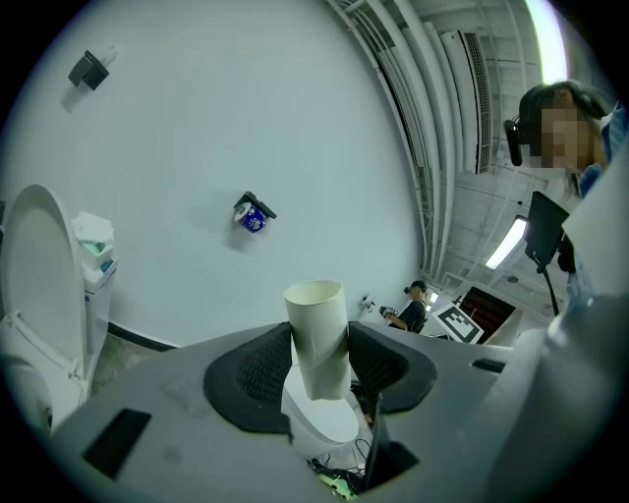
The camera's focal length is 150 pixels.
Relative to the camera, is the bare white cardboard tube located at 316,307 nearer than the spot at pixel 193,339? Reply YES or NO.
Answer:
YES
